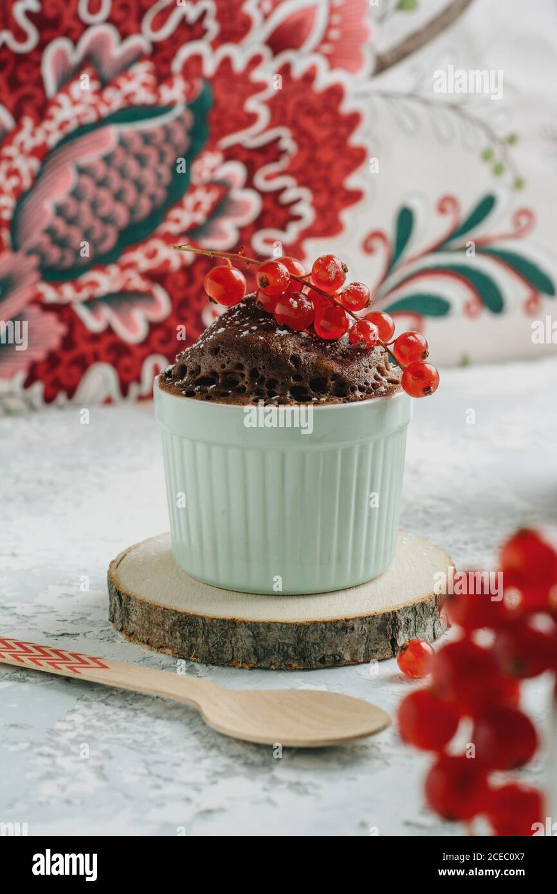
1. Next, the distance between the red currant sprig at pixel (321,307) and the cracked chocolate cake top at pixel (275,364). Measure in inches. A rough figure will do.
1 inch
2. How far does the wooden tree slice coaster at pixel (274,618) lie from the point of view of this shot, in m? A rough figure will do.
0.50 metres
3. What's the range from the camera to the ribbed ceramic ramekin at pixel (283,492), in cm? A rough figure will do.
51 centimetres
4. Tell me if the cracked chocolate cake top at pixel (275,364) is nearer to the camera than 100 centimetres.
yes
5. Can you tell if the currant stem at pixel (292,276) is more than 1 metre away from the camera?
no
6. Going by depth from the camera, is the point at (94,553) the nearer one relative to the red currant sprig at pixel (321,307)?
no
